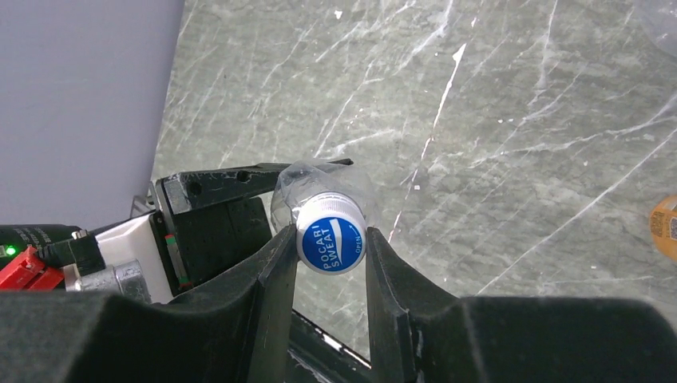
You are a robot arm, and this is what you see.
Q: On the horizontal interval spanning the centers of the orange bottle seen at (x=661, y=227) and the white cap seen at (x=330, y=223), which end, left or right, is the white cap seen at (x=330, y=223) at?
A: Left
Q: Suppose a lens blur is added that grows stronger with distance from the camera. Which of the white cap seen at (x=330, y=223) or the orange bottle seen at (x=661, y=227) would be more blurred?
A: The orange bottle
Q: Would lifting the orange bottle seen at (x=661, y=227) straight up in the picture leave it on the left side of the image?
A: No
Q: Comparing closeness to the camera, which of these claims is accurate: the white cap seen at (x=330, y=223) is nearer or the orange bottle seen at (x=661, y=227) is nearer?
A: The white cap is nearer
